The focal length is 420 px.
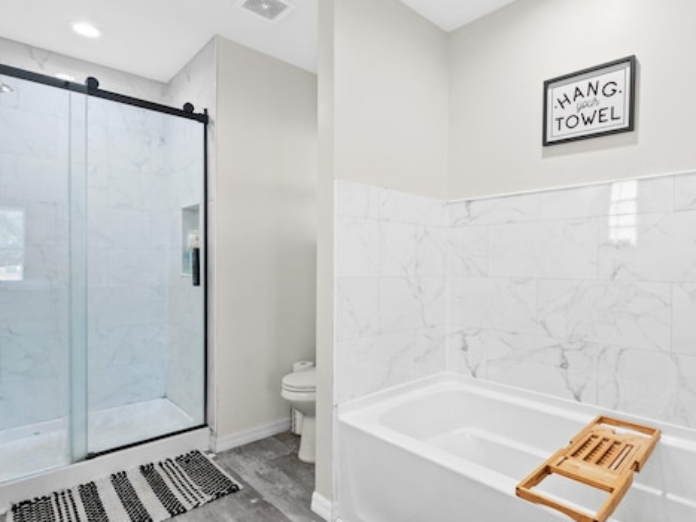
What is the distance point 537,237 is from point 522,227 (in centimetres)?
10

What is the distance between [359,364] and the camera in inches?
80.6

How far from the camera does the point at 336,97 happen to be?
1.97 metres

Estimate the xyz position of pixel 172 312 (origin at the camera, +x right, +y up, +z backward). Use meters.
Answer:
(-1.24, -0.37, -3.17)

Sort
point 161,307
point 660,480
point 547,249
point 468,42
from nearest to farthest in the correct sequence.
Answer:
point 660,480 → point 547,249 → point 468,42 → point 161,307

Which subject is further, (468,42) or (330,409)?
(468,42)

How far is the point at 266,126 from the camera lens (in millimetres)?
3002

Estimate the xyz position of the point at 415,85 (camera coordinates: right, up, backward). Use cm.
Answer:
(38, 97, -232)

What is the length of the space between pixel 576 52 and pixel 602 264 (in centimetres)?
101

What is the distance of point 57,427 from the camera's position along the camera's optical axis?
100 inches

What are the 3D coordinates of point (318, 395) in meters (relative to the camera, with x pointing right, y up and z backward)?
(-0.14, -0.66, -2.08)

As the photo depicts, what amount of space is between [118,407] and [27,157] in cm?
156

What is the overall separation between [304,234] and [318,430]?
153 cm

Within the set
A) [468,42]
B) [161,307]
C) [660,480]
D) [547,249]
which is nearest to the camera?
[660,480]

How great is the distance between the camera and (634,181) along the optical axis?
5.59 ft

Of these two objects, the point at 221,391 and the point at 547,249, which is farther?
the point at 221,391

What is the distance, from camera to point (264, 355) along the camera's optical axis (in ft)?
9.79

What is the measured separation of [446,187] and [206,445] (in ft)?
7.28

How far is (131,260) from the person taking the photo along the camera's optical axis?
299cm

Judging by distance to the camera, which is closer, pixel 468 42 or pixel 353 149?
pixel 353 149

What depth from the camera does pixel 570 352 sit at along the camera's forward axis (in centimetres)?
189

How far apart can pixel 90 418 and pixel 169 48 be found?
7.83ft

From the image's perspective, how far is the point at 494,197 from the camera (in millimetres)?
2234
